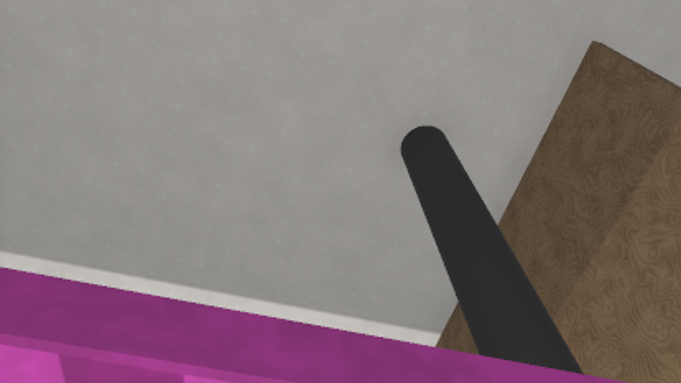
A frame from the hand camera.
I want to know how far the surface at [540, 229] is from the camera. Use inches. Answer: Roughly 41.4 in
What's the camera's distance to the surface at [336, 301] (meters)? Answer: Roughly 1.278 m
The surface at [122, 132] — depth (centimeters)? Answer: Roughly 104.5 cm
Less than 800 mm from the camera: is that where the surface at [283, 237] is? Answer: No
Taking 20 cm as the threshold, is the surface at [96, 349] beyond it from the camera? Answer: No
